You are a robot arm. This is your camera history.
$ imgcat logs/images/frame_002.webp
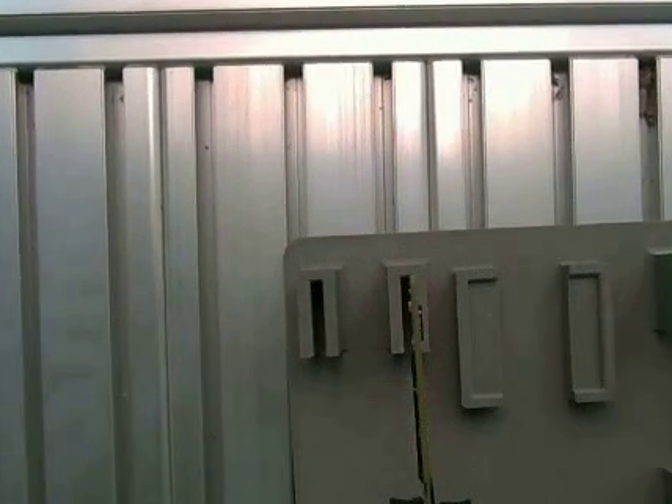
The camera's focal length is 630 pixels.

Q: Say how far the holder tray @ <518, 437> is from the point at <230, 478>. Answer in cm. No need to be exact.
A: 13 centimetres
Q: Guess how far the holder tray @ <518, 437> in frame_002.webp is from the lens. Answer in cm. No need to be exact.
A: 26 centimetres
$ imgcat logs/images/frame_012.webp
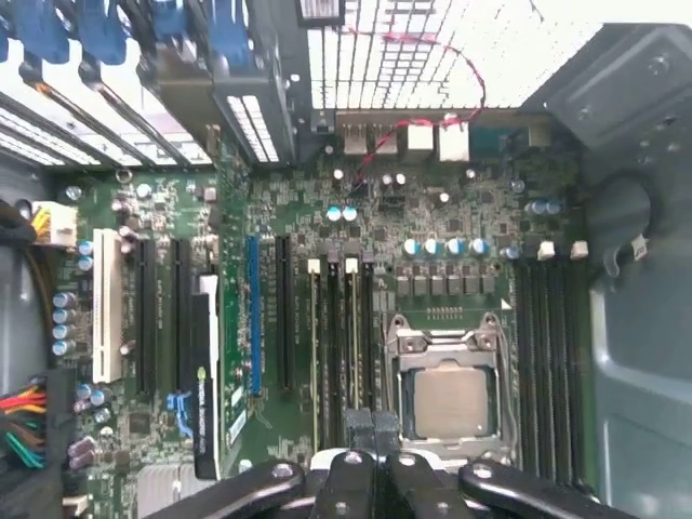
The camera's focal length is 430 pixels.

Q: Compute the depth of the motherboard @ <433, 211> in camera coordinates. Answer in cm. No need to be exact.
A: 26 centimetres
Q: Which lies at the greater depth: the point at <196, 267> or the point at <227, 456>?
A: the point at <196, 267>
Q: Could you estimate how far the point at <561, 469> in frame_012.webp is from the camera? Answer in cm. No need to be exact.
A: 25 centimetres
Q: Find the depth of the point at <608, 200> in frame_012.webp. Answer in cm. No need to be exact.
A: 25 centimetres
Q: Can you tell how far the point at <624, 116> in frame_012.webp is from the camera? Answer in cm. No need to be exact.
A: 19 centimetres
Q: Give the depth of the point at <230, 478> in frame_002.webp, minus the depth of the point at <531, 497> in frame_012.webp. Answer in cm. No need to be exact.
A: 18 centimetres
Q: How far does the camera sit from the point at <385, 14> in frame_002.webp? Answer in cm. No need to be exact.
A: 28 centimetres
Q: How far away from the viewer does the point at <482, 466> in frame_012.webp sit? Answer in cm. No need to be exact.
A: 11 centimetres
